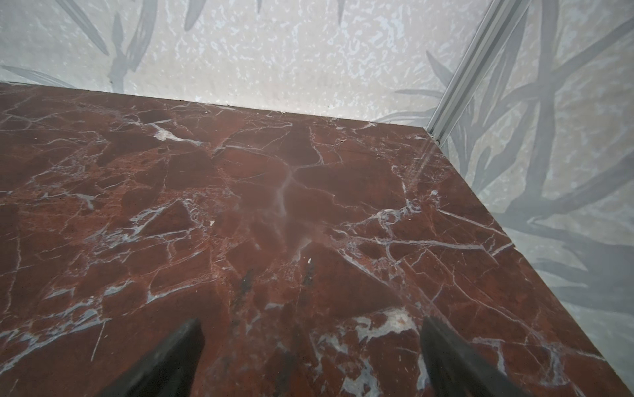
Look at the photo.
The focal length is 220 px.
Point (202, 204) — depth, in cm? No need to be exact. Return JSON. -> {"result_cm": 24}
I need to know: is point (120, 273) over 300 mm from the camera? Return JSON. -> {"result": false}
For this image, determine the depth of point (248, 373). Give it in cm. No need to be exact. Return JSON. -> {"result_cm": 15}
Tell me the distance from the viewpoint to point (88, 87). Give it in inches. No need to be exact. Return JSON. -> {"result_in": 15}
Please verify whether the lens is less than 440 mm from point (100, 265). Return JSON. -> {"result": true}
